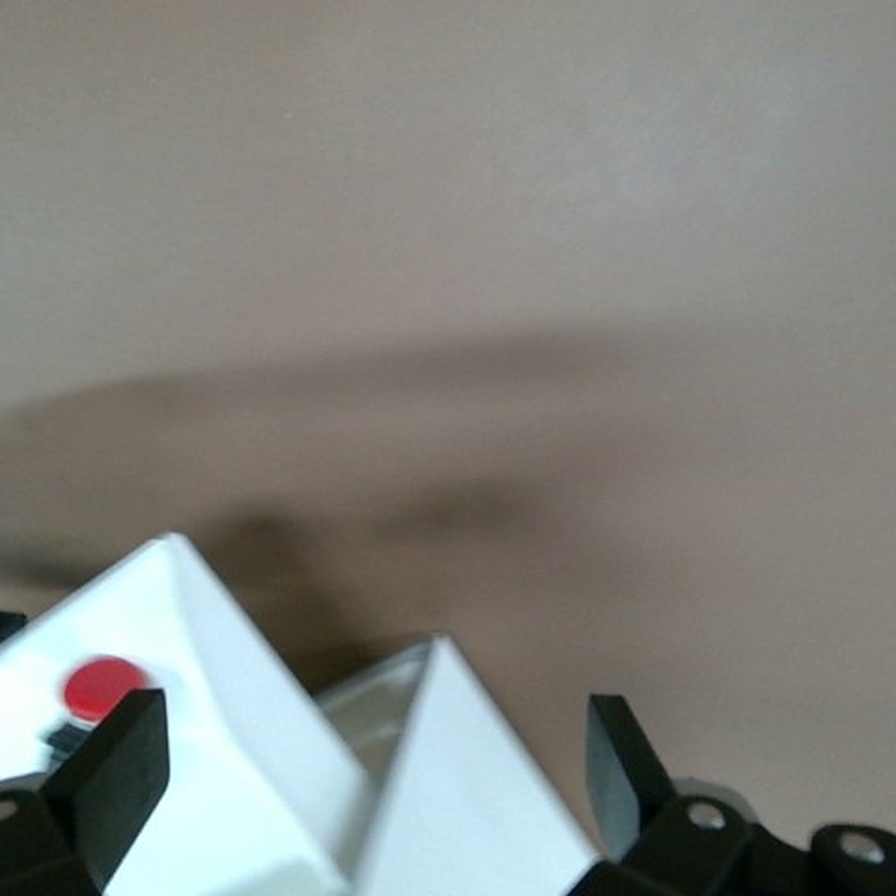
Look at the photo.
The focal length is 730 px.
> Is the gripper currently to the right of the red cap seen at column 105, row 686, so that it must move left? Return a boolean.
True
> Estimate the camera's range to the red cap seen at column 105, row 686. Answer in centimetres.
34.8 cm
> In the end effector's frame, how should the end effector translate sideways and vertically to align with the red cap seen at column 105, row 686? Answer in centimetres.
Left 14.6 cm / down 7.5 cm
